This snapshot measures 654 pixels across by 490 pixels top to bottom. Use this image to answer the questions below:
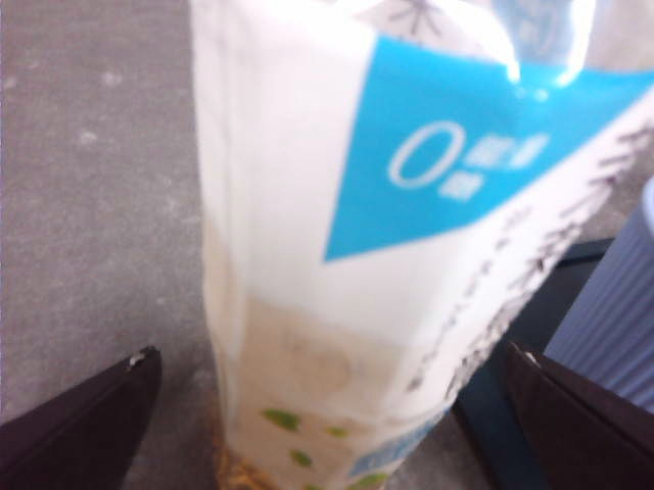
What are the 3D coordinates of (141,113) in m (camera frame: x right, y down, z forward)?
(-0.132, -0.090, 0.318)

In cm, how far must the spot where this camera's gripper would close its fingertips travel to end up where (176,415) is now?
9.5

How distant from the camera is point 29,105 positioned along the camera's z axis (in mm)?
306

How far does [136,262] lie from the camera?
0.23m

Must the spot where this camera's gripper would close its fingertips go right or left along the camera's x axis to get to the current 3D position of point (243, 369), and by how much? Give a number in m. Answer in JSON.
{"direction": "left", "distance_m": 0.018}

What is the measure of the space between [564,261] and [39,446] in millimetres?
263

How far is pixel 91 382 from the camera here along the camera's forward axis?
10.1 centimetres

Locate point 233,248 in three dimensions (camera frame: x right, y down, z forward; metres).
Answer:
(-0.015, 0.000, 0.071)

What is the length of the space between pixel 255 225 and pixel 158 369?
77 millimetres

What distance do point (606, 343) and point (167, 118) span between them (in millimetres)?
289

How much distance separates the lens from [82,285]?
21.8 cm

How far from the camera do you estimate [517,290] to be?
69mm

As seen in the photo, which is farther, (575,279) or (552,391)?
(575,279)

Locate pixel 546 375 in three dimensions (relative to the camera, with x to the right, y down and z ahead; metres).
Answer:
(0.045, 0.028, 0.100)

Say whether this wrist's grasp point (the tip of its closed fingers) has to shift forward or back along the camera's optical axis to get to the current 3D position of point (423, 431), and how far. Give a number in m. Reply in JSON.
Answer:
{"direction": "back", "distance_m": 0.021}

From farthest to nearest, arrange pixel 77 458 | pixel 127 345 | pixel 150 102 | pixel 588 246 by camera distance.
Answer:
1. pixel 150 102
2. pixel 588 246
3. pixel 127 345
4. pixel 77 458

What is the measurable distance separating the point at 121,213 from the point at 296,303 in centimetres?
21.6

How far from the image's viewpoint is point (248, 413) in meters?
0.10

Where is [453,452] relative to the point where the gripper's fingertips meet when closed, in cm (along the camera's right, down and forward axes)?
(4.7, 5.5, 6.7)

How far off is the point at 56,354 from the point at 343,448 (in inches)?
5.98

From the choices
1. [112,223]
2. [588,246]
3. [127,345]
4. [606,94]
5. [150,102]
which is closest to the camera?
[606,94]

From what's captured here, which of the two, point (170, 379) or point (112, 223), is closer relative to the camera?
point (170, 379)

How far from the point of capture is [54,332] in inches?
7.88

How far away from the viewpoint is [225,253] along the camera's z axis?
74 mm

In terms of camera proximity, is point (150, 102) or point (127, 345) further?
point (150, 102)

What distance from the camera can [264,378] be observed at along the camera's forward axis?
87mm
